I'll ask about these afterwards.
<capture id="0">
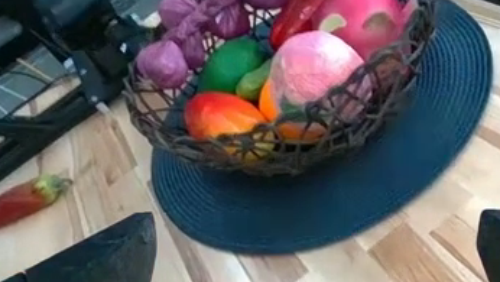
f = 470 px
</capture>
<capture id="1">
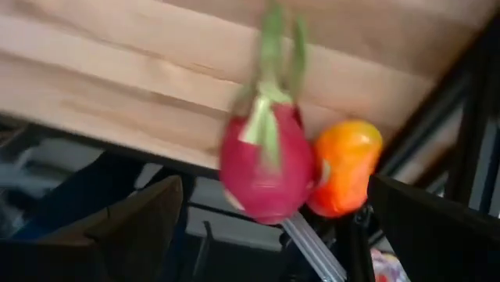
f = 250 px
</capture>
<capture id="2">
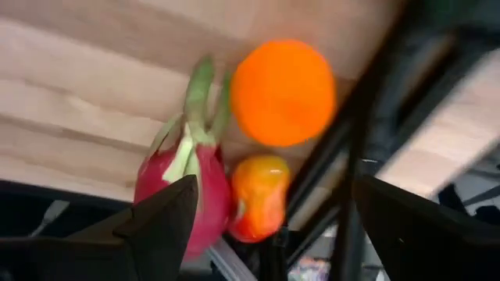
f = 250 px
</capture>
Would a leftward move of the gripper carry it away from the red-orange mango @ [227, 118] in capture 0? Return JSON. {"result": false}
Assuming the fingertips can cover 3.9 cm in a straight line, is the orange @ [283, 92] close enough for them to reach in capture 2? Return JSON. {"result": false}
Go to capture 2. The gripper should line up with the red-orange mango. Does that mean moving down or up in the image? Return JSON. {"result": "down"}
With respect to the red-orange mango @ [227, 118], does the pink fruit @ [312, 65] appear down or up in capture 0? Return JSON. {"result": "up"}
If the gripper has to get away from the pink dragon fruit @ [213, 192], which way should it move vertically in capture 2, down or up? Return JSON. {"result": "up"}
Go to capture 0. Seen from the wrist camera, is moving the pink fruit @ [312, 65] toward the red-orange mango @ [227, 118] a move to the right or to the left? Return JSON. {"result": "left"}
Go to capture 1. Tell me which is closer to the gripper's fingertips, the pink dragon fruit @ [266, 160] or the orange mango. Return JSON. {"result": "pink dragon fruit"}
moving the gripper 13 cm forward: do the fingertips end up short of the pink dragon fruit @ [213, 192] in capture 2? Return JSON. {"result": false}
